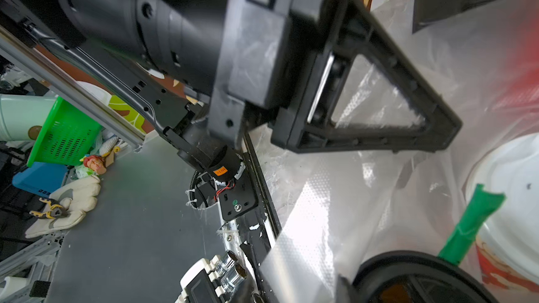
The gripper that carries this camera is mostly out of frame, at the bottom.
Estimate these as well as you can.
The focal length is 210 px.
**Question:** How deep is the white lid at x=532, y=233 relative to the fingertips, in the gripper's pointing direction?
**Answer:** Around 21 millimetres

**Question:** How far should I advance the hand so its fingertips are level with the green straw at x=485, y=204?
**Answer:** Around 7 millimetres

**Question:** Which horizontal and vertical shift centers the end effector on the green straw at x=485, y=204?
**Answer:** 78 millimetres to the right, 41 millimetres up

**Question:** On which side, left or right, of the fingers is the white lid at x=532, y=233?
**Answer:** Right

